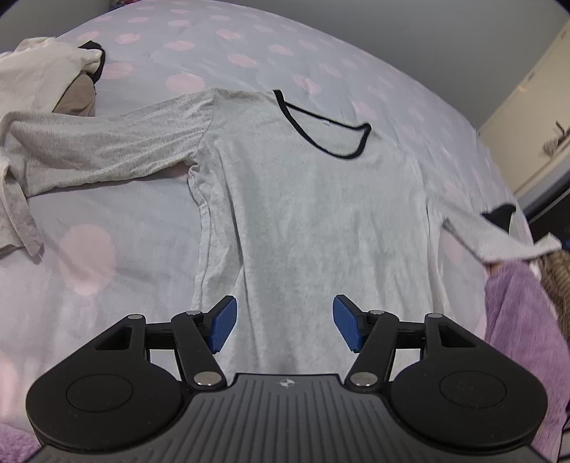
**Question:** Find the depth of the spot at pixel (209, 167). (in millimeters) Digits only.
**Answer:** 262

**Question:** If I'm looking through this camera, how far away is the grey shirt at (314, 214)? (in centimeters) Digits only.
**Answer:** 29.9

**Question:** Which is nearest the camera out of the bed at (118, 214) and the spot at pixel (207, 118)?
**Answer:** bed at (118, 214)

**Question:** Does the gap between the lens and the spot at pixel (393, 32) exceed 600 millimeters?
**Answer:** yes

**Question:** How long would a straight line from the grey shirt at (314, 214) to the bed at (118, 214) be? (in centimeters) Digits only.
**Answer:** 21.2

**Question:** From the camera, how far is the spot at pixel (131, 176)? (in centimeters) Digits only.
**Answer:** 22.3

